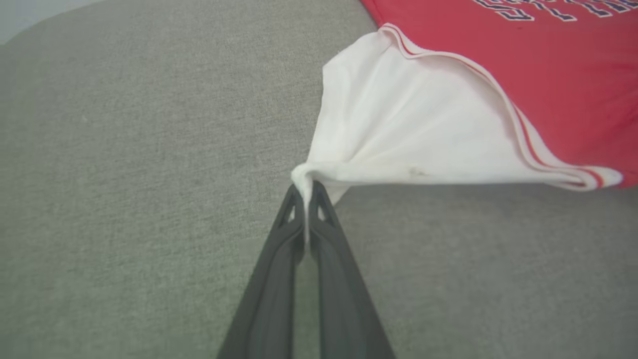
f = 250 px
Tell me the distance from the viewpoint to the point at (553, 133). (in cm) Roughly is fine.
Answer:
The depth is 14 cm.
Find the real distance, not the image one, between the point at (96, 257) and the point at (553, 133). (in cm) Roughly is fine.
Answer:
About 27 cm apart.
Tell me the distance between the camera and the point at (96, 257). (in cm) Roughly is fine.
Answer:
Estimated at 12 cm.
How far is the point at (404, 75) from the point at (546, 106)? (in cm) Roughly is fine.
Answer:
The distance is about 9 cm.
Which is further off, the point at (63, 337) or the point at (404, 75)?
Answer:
It's the point at (404, 75).
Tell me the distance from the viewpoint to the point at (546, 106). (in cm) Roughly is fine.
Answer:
Somewhere near 15 cm.
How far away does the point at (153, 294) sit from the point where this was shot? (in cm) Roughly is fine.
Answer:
11 cm or so.
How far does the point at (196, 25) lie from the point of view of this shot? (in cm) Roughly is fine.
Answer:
22 cm, roughly.
